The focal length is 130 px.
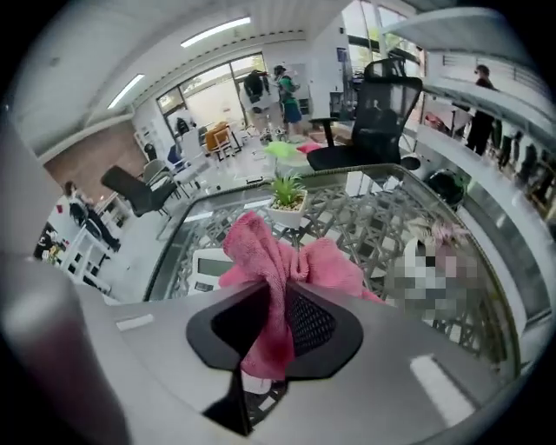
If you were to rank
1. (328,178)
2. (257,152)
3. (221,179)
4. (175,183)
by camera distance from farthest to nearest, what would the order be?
(257,152) → (221,179) → (175,183) → (328,178)

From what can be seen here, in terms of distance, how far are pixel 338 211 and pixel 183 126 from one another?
12.236ft

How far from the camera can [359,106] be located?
28.35 inches

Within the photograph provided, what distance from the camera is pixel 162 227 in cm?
146.0

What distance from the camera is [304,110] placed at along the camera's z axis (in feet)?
9.53

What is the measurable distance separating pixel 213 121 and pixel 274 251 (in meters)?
4.63

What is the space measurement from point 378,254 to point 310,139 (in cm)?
312.9

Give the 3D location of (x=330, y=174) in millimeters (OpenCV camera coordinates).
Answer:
(134, -106, 307)

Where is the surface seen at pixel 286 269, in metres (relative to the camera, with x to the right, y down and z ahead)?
(0.007, 0.046, 0.105)

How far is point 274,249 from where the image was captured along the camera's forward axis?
107mm

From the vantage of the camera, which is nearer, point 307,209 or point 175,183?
point 307,209

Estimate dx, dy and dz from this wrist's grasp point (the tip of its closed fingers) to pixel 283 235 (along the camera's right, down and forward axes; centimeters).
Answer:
(1.7, -1.9, 11.2)

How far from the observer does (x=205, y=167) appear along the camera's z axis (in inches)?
59.24

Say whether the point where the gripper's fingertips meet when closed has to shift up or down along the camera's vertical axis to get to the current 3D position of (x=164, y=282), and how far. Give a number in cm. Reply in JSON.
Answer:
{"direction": "down", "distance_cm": 7.0}

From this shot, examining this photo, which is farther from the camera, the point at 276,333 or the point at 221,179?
the point at 221,179

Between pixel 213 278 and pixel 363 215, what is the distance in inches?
10.11

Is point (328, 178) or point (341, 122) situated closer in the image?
point (328, 178)

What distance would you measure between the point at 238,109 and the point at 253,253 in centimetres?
462.3

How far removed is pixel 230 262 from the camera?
14.0cm

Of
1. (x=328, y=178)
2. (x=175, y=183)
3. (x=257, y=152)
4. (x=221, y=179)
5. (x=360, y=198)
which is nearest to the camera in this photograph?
(x=360, y=198)

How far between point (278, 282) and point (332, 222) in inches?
6.22

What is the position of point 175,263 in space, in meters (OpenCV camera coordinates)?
(-0.203, 0.094, 0.209)

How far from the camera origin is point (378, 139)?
1.364 ft

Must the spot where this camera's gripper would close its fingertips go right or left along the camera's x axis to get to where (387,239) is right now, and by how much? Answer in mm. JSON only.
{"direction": "right", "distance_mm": 181}

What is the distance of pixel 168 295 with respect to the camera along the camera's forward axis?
164 mm

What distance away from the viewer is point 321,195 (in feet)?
0.87

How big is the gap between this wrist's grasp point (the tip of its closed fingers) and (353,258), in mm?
129
